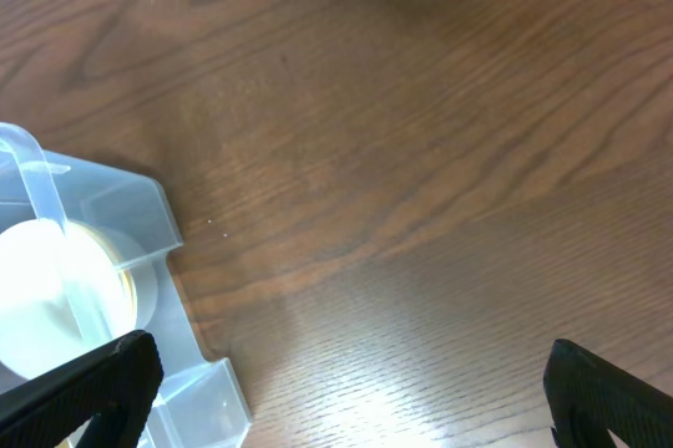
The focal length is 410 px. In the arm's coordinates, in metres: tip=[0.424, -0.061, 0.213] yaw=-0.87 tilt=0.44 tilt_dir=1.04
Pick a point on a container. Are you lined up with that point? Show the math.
Container: pixel (39, 197)
Where the gripper would land: (392, 262)
Error right in the picture ≈ -0.179 m
Error up in the picture ≈ 0.045 m
Picture right, in the arm's axes = (cos(yaw), sin(yaw)) = (cos(-0.87), sin(-0.87)) = (0.645, -0.764)
Picture up, in the arm's axes = (-sin(yaw), cos(yaw)) = (0.764, 0.645)
Move = error right × picture right + error up × picture up = -0.179 × (0.645, -0.764) + 0.045 × (0.764, 0.645) = (-0.081, 0.166) m
Goal = tip + move = (0.424, -0.061) + (-0.081, 0.166) = (0.343, 0.105) m
Distance to move = √((-0.081)² + 0.166²) = 0.185 m
Lined up (within 0.02 m)? 0.185 ≥ 0.02, so no
